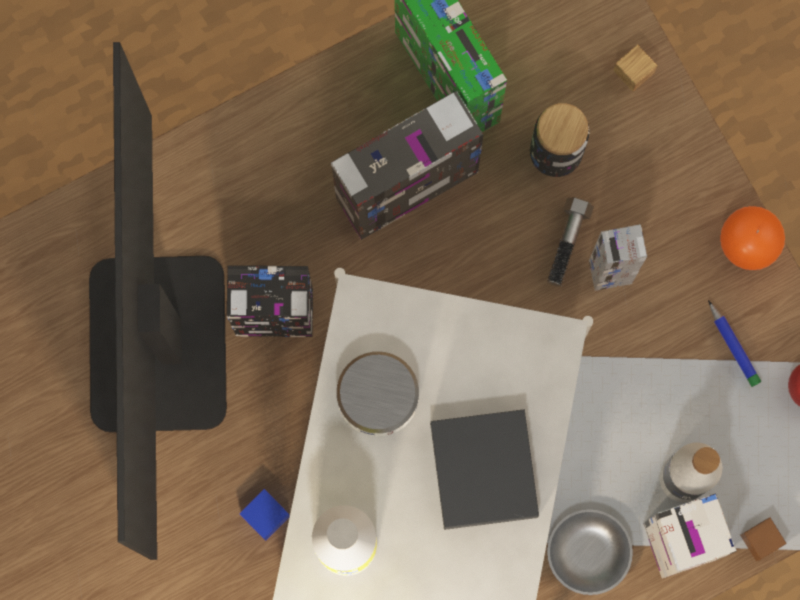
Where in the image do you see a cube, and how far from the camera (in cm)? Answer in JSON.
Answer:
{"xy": [265, 514], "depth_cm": 291.6}

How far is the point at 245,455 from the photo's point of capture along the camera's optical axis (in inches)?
116.96

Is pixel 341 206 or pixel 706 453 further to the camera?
pixel 341 206

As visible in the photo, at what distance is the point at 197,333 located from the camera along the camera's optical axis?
2.986 metres

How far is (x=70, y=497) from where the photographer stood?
2962 mm

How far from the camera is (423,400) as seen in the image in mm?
2475

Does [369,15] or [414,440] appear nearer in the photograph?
[414,440]

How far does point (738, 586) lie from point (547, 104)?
3.564ft

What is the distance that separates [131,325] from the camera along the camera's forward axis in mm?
2658

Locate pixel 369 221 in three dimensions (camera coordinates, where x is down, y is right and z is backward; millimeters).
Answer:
(-96, -37, -2931)

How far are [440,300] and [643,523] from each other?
589 mm

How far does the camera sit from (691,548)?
9.093ft

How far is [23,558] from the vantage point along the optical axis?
9.679 feet

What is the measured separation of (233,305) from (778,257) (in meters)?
0.701

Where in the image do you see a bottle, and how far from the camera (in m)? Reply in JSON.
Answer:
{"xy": [344, 540], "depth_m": 2.288}

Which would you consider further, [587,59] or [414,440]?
[587,59]

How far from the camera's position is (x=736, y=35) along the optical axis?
394.1 cm

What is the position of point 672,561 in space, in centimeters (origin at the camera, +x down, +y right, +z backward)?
(30.6, 31.9, -279.0)

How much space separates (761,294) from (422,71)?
0.512 meters
